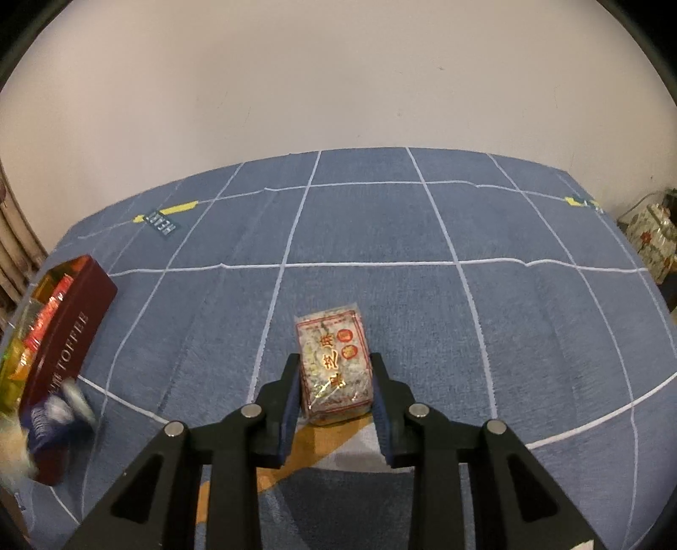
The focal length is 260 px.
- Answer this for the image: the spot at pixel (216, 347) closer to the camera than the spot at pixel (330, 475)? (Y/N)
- N
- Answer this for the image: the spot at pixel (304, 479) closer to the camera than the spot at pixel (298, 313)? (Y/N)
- Y
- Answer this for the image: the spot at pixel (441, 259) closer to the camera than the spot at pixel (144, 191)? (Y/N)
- Y
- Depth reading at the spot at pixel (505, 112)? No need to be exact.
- 245 millimetres
